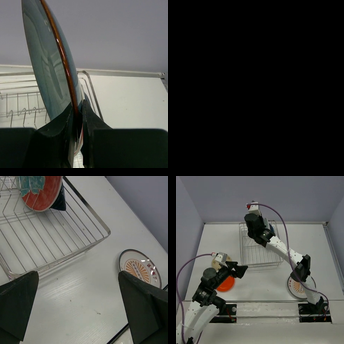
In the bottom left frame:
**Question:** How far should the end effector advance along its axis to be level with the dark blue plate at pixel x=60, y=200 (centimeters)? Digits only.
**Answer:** 32.9

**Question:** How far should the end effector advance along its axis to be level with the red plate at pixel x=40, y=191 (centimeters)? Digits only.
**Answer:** 33.1

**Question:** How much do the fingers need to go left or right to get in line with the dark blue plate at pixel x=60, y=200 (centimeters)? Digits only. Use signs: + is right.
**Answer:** -6.6

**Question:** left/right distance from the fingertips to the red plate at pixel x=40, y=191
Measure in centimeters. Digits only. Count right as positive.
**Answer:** -12.0

